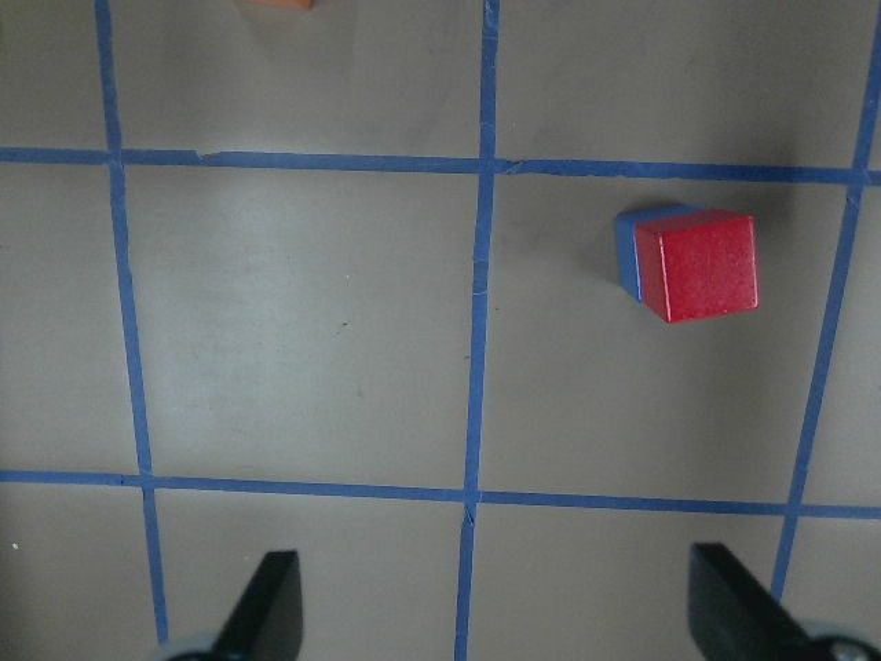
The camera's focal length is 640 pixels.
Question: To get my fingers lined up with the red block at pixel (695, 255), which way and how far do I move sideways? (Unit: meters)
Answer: 0.118 meters to the right

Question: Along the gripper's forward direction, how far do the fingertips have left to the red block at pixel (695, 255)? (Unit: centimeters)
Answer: 18.1 centimeters

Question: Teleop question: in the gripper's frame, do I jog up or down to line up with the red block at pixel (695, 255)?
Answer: up

